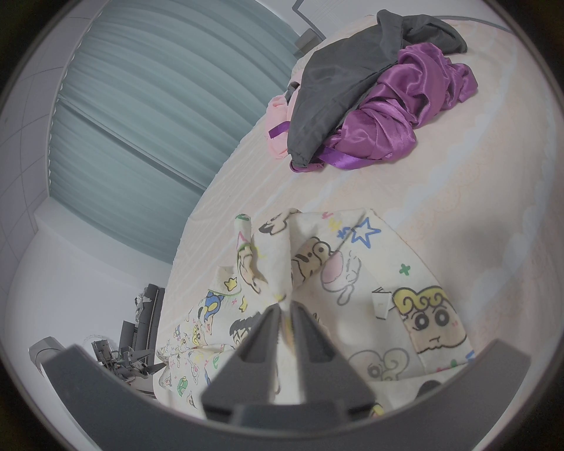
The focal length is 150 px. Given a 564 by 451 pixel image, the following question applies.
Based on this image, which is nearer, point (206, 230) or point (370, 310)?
point (370, 310)

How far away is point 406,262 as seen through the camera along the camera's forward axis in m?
0.08

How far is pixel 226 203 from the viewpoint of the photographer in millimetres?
446

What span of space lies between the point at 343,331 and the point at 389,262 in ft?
0.18

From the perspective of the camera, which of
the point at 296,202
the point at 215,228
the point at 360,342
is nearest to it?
the point at 360,342

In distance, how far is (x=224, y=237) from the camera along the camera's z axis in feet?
1.07

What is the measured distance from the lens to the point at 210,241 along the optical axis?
402 millimetres

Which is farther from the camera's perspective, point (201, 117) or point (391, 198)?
point (201, 117)

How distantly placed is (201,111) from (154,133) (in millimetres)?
511

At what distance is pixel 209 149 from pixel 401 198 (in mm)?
1563

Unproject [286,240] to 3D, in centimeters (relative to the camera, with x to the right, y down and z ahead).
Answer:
(0.4, 1.1, 10.9)

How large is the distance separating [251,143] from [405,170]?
26.02 inches

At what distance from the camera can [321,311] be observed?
10.6cm

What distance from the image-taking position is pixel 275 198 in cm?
23.6

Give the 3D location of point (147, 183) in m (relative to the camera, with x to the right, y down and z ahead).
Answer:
(-1.437, -0.446, 1.264)

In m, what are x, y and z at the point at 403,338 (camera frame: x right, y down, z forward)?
(0.070, 0.065, 0.060)

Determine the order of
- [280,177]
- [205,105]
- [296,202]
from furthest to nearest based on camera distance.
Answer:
[205,105], [280,177], [296,202]

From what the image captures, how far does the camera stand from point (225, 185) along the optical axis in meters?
0.62

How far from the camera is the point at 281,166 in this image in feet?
0.92

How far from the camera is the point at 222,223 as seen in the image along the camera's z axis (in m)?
0.38

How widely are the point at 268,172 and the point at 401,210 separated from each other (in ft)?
0.88

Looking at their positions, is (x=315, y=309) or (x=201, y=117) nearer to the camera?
(x=315, y=309)

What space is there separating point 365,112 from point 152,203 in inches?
79.54
